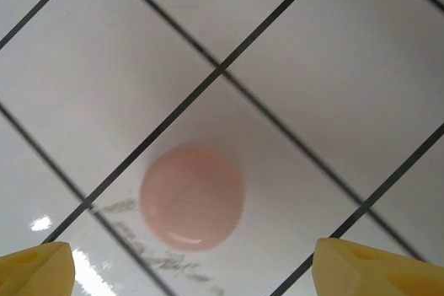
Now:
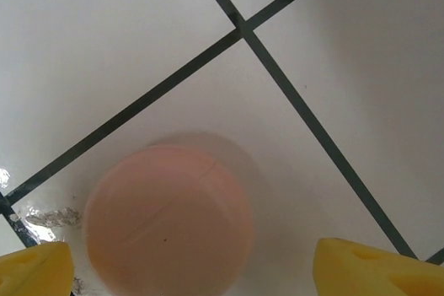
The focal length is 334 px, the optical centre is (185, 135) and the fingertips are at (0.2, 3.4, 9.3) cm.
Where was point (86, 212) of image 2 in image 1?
[138, 199]
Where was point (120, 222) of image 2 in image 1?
[162, 197]
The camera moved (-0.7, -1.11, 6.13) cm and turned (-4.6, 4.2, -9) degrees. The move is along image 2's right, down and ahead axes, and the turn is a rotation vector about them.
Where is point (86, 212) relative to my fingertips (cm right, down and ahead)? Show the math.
In image 1: (138, 199)
Lens distortion: small
Without the rotation = (138, 199) rotated by (4.6, -4.2, 9) degrees = (106, 162)
Parallax in y = 162 - 212 = -50 px
Pixels from centre = 162 - 135 = 27 px
Depth = (focal length × move down - pixels from centre × move ahead) / parallax = (334 × (-1.11) - 27 × 6.13) / (-50) = (-370.74 - 165.51) / (-50) = -536.25 / (-50) = 10.7 cm
Right of the camera = (x - centre x) × depth / focal length = (86 - 185) × 10.7 / 334 = -3.2 cm
Down from the camera = (y - centre y) × depth / focal length = (212 - 135) × 10.7 / 334 = 2.5 cm
From the fingertips = (right, down, depth) - fingertips = (-3.2, 2.5, 10.7) - (0.2, 3.4, 9.3) = (-3.4, -0.9, 1.4) cm
Would closing now pinch that exact spot? no
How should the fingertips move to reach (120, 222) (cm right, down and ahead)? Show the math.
In image 1: (162, 197)
Lens distortion: small
Without the rotation = (162, 197) rotated by (4.6, -4.2, 9) degrees = (130, 164)
Parallax in y = 164 - 222 = -58 px
Pixels from centre = 164 - 135 = 29 px
Depth = (focal length × move down - pixels from centre × move ahead) / parallax = (334 × (-1.11) - 29 × 6.13) / (-58) = (-370.74 - 177.77) / (-58) = -548.51 / (-58) = 9.5 cm
Right of the camera = (x - centre x) × depth / focal length = (120 - 185) × 9.5 / 334 = -1.8 cm
Down from the camera = (y - centre y) × depth / focal length = (222 - 135) × 9.5 / 334 = 2.5 cm
From the fingertips = (right, down, depth) - fingertips = (-1.8, 2.5, 9.5) - (0.2, 3.4, 9.3) = (-2.0, -0.9, 0.2) cm
Would closing now pinch that exact spot? maybe
